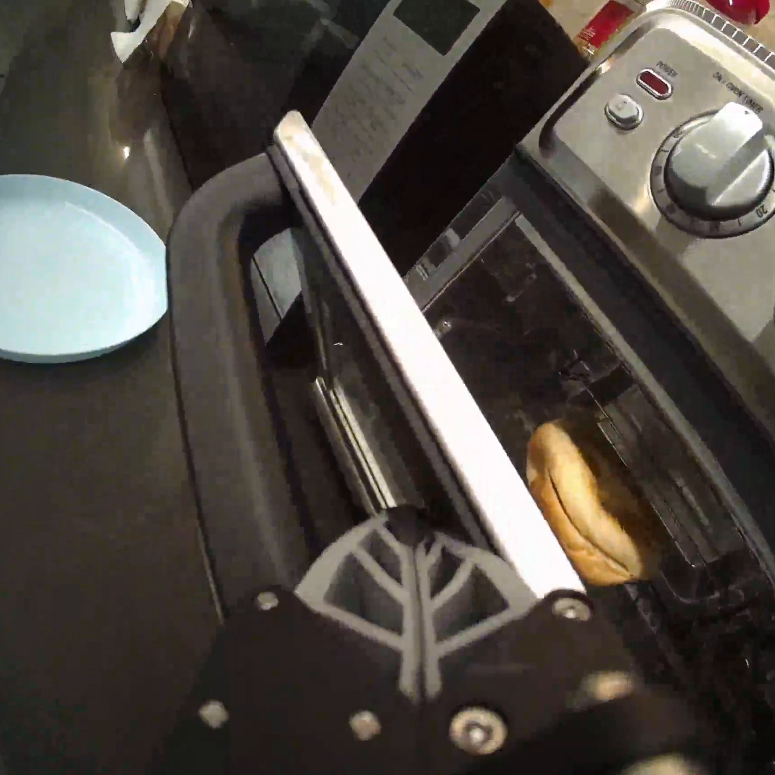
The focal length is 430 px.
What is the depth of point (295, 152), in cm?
13.2
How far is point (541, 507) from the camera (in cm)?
23.6
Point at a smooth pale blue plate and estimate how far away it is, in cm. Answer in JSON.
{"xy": [36, 268], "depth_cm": 26.3}
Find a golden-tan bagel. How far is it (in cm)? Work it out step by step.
Location: (587, 511)
Edge pixels: (538, 427), (638, 579)
Size in pixels = √((638 - 538)² + (579 - 427)²) = 182 px
Real size ≈ 10.0 cm
Depth = focal length · real size / size in pixels = 430 · 10.0 / 182 = 23.6 cm
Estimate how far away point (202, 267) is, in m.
0.115
